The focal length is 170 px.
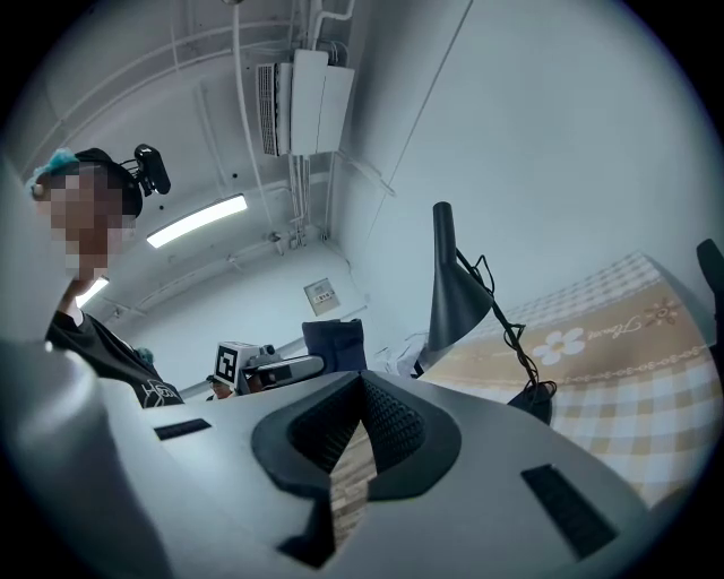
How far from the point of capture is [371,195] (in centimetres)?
174.2

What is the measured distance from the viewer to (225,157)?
136.4cm

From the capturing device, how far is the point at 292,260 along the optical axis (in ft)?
9.427

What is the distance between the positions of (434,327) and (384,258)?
5.833 ft

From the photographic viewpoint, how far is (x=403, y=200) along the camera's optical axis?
1.403 m

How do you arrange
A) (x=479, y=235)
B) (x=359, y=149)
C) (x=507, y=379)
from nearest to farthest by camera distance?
(x=507, y=379) < (x=479, y=235) < (x=359, y=149)

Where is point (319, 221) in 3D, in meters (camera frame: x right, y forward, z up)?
(-0.730, 2.848, 1.163)

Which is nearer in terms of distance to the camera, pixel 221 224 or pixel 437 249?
pixel 437 249

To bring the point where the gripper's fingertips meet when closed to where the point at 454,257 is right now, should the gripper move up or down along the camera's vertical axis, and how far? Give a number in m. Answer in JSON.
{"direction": "up", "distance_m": 0.113}

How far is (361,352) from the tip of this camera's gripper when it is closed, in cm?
15.7

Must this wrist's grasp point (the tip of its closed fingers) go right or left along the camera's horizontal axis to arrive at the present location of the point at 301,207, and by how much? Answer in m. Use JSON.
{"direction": "left", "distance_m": 0.870}

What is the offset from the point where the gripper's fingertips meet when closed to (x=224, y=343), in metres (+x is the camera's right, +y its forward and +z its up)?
(-0.217, 0.123, -0.039)

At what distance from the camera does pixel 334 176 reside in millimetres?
2098

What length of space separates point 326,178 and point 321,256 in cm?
133.0

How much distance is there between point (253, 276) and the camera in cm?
260.8

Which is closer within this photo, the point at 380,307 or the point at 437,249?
the point at 437,249

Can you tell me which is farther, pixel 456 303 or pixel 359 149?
pixel 359 149

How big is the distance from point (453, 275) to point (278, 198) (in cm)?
255.2

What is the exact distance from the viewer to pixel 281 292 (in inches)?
103.88

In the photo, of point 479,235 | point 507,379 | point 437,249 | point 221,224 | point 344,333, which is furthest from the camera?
point 221,224

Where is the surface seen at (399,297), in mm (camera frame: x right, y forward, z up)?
(475, 2056, -133)

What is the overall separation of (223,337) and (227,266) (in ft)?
3.822

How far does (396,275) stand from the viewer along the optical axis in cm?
194.0

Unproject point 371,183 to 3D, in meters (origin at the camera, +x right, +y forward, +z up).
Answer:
(0.112, 1.658, 1.105)

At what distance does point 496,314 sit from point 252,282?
3.086 meters

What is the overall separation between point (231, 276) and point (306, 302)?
1399mm

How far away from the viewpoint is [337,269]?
3007 mm
